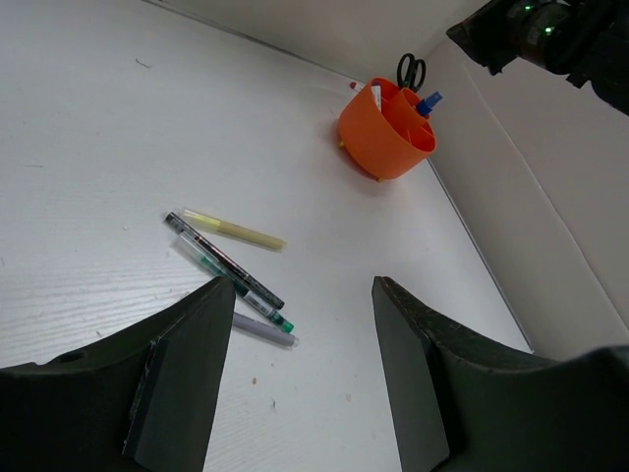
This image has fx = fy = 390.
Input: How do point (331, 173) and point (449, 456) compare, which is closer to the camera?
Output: It looks like point (449, 456) is nearer.
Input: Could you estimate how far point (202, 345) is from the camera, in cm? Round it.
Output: Its depth is about 11 cm.
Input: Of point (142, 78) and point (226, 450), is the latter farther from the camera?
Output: No
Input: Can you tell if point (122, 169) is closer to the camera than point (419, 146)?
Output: Yes
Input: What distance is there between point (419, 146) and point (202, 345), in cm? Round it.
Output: 59 cm
